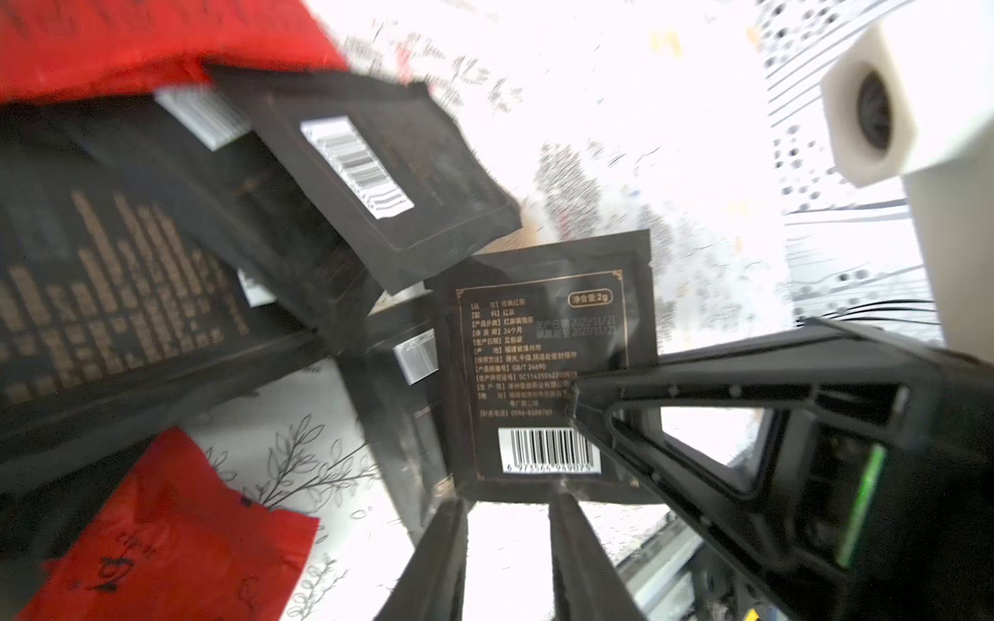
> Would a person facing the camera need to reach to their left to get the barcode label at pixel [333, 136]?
no
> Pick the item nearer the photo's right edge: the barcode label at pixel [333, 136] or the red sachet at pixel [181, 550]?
the barcode label
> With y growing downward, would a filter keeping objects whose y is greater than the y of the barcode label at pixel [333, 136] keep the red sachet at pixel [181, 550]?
yes
